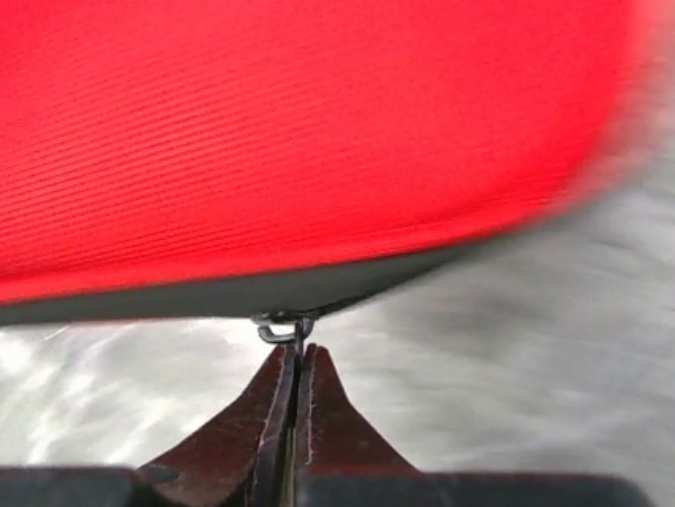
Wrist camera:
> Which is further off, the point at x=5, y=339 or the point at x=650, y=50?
the point at x=5, y=339
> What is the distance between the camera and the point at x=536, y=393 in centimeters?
approx. 20.6 cm
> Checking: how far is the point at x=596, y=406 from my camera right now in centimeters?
approx. 20.3 cm
